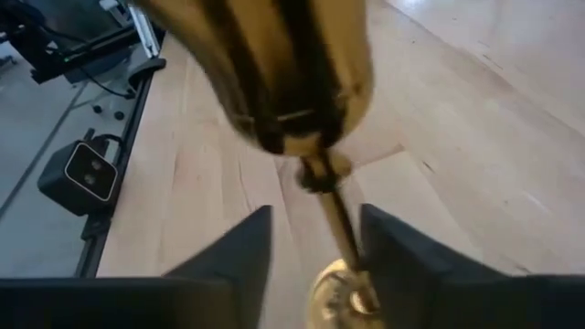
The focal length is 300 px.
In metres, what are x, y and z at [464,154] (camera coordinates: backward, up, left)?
(-0.192, 0.009, -0.114)

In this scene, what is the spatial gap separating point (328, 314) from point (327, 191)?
9.6cm

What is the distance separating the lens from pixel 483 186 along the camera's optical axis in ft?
0.57

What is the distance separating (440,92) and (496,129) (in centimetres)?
5.5

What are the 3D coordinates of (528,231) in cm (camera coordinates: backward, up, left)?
(-15.1, -3.3, -12.3)

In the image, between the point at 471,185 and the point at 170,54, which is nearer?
the point at 471,185

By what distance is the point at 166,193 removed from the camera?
0.26 m

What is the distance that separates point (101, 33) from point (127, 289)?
2.334 feet

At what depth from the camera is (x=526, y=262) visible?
5.58 inches

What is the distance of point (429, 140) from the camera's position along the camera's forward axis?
0.685 feet

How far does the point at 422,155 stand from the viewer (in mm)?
201

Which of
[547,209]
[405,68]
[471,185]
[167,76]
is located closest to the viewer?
[547,209]

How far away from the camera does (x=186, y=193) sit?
0.25 meters

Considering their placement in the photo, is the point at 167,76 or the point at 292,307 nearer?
the point at 292,307

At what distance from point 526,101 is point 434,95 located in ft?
0.20

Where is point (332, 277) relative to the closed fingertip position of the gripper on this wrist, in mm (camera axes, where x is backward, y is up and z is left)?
(-55, -42, -13)

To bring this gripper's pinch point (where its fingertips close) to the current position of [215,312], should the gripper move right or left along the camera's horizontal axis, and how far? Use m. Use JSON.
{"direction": "left", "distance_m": 0.023}

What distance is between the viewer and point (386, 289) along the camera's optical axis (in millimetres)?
82

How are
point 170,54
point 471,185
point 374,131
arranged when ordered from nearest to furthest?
1. point 471,185
2. point 374,131
3. point 170,54

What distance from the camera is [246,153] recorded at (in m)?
0.26

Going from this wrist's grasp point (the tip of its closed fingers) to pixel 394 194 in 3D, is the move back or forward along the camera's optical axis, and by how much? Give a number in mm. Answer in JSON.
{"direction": "forward", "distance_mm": 80}

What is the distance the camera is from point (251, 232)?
80mm

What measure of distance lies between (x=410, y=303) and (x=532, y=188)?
0.14 m

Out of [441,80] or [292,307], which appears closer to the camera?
[292,307]

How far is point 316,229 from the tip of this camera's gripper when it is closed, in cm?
8.2

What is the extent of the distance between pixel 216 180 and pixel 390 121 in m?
0.15

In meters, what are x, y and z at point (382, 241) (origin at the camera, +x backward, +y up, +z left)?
(-0.083, -0.021, -0.026)
